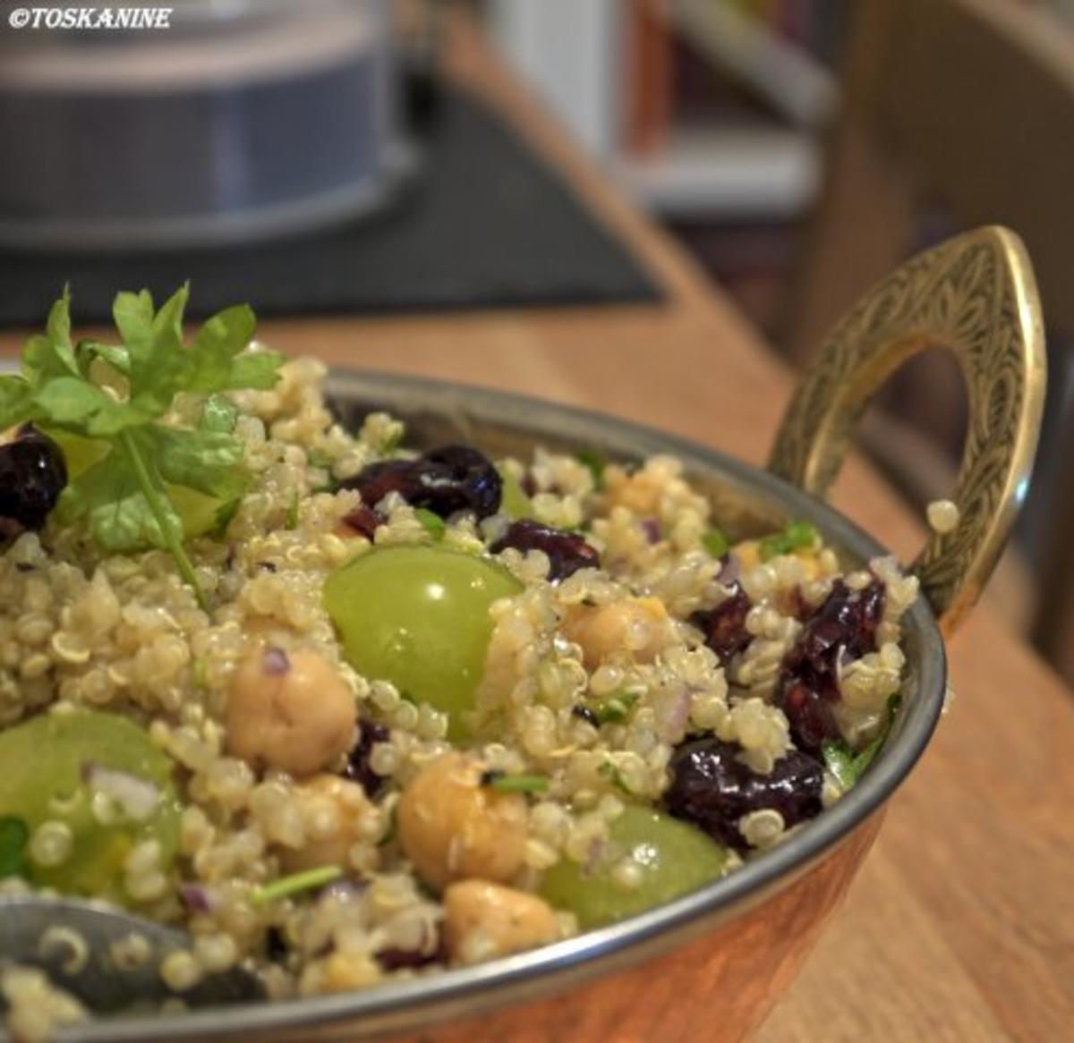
I'd like to know the width of the green grape located at (419, 620). In centimetres, please. ~1.6 cm
Do you know how wide the chickpea located at (461, 824) is, in centimetres? ~1.2 cm
If you measured from the camera, would the chickpea located at (461, 824) or the decorative metal handle located at (997, 380) be closer? the chickpea
Can you tell how far the dried cranberry located at (822, 659) is from the camera, in centimetres? ~29.5 cm
Along the viewing direction, how far away is the green herb garnish located at (294, 885), in centimetres? ~25.6 cm
